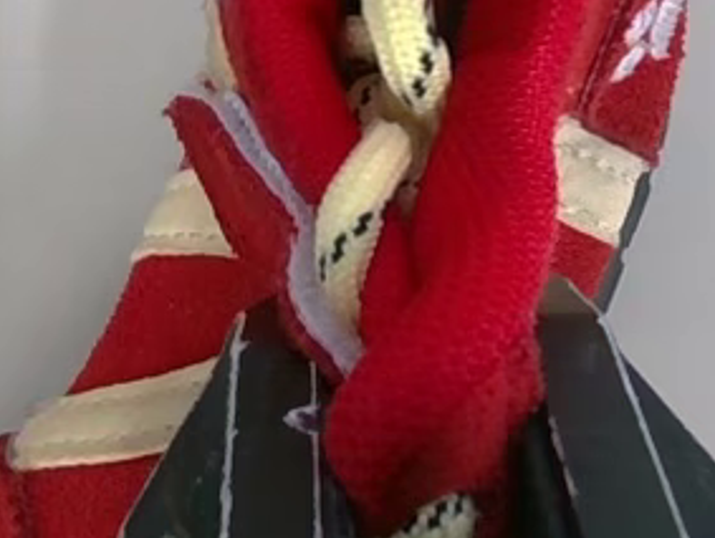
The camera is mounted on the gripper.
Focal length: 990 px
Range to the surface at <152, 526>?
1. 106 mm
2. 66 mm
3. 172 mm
2.
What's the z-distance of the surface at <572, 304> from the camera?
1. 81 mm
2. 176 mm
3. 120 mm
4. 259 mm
1.
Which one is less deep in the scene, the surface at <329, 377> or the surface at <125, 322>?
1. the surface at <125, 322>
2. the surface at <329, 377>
2.
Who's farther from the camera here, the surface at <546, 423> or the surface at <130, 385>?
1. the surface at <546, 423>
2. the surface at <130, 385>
2.
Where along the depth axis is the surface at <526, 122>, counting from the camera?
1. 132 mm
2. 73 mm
2.
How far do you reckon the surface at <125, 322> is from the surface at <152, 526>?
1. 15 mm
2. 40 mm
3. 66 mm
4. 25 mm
2.
